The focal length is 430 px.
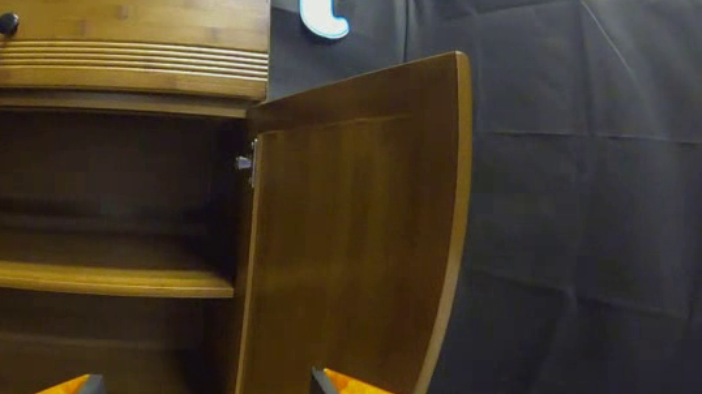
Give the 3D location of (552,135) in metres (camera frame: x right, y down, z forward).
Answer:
(0.494, -0.156, 0.914)

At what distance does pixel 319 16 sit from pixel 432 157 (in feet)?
3.378

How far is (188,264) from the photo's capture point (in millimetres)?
535

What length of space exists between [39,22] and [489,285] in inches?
42.30

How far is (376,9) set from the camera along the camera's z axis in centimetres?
123.3

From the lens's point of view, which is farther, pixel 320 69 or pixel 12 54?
pixel 320 69

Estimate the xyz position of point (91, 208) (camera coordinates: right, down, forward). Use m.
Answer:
(-0.465, 0.025, 0.654)

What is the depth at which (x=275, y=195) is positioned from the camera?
391 mm

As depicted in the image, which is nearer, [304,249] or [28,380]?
[304,249]

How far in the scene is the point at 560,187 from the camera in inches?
35.10

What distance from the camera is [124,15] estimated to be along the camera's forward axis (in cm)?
34.8

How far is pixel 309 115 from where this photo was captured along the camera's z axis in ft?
1.088

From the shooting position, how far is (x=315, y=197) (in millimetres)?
329

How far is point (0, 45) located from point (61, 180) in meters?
0.411

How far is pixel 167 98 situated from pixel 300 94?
5.82 inches

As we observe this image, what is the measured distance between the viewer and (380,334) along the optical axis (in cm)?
25.0

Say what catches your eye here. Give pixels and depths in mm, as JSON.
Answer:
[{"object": "single flat shelf", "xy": [30, 265], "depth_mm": 378}, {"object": "small round dark knob", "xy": [7, 24], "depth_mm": 270}]
